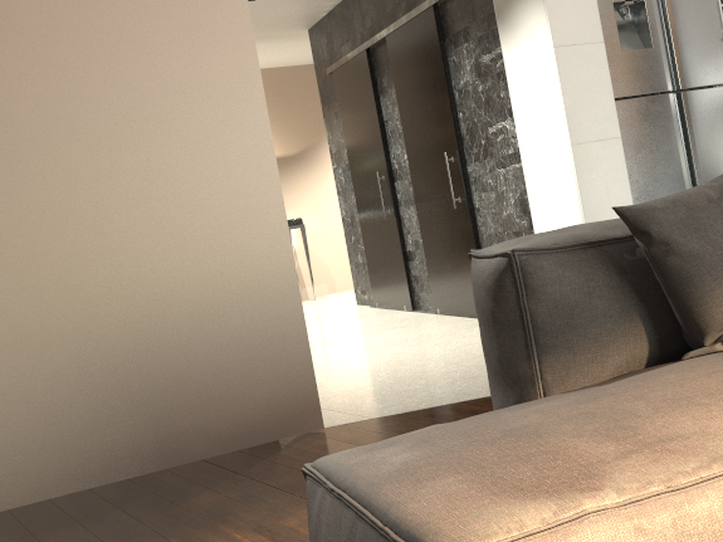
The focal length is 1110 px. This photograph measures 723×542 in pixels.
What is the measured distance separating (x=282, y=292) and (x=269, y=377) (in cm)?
33

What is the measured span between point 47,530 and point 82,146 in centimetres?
136

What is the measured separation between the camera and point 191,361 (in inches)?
171

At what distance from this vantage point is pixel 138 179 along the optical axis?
4.28 m

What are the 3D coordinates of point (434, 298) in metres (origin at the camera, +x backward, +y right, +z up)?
(-7.89, 0.52, -0.20)

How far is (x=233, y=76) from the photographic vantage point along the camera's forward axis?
4.37 m

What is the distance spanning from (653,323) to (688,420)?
57 cm

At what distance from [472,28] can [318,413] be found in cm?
290

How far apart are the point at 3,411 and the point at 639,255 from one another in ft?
8.87

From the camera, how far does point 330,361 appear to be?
6.47 m

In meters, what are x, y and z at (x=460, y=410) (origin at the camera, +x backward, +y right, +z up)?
(-4.24, 0.38, -0.53)

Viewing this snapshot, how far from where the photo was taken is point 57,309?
4.22 meters

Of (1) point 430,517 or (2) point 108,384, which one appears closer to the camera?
(1) point 430,517

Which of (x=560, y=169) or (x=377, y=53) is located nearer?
(x=560, y=169)

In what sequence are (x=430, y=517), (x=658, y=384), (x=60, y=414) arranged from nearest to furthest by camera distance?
(x=430, y=517)
(x=658, y=384)
(x=60, y=414)

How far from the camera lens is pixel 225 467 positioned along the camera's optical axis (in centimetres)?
412

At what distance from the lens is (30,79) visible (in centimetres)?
419

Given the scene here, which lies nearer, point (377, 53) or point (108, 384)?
point (108, 384)

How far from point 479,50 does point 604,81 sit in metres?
1.00

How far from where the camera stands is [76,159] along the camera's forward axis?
423 cm

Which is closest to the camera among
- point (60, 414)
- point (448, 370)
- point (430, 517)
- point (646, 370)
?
point (430, 517)

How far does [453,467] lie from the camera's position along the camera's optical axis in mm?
1661

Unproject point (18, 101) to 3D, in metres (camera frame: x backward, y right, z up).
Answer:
(-4.18, -1.21, 0.61)
